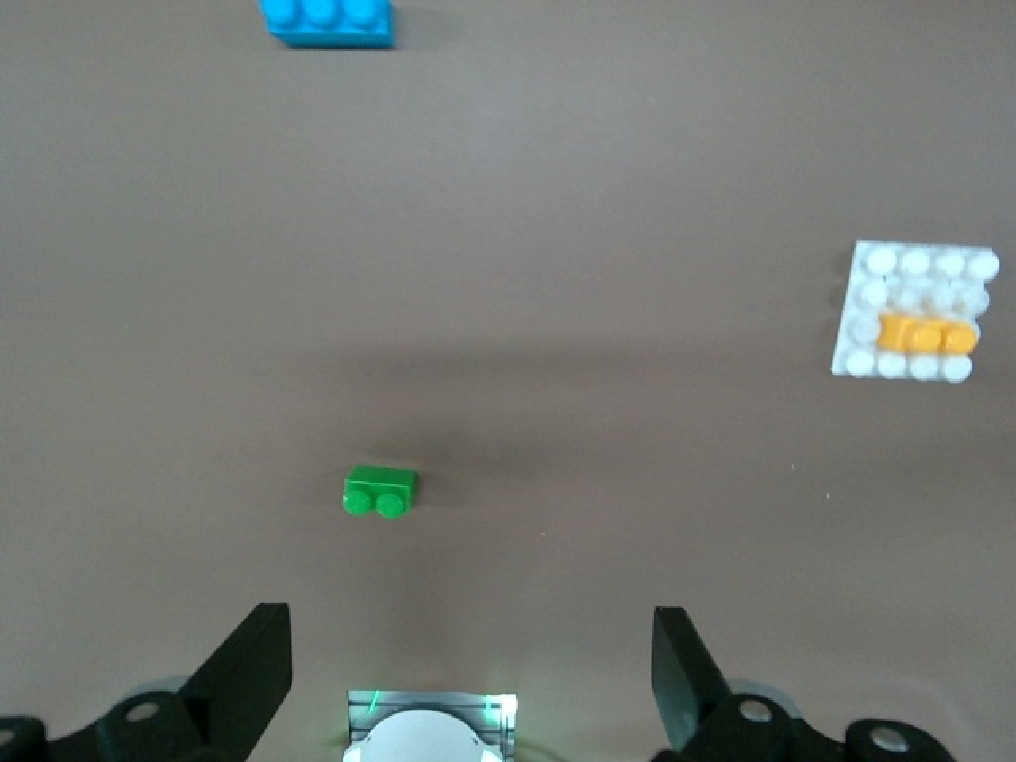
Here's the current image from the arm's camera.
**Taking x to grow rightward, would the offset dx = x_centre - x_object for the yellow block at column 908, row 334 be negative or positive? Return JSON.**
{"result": "negative"}

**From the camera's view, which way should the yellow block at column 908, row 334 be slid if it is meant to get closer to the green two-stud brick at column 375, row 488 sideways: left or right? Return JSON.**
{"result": "left"}

